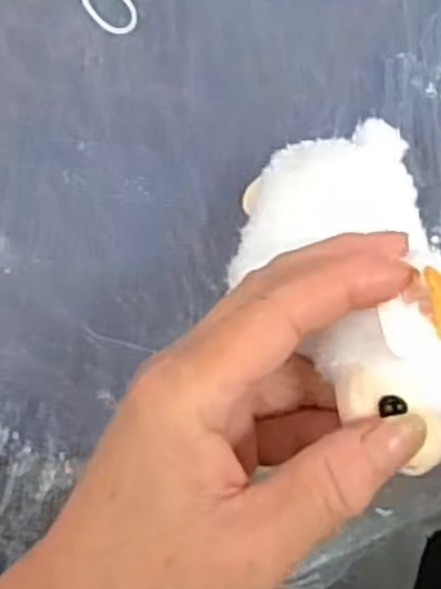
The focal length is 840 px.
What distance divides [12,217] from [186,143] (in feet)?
0.257

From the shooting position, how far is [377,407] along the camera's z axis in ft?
0.788

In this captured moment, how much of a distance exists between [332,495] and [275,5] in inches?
9.24

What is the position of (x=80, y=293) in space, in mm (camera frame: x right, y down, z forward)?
(-55, -2, 337)

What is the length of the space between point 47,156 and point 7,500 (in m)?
0.135

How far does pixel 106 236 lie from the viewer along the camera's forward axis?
0.344m

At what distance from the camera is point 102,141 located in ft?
1.168

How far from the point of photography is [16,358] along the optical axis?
0.327m

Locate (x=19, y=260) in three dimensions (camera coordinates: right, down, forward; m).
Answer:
(-0.080, -0.015, 0.340)

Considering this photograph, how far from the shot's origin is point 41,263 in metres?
0.340

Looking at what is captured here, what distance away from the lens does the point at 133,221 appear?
346mm

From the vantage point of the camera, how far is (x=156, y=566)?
0.225 m

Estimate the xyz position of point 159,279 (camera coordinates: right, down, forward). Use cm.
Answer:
(-2.4, -0.7, 34.1)

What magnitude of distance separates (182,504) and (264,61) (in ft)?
0.693

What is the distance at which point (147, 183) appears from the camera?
351 millimetres

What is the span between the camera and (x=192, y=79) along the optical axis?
0.365 metres

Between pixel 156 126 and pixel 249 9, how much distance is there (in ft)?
0.244
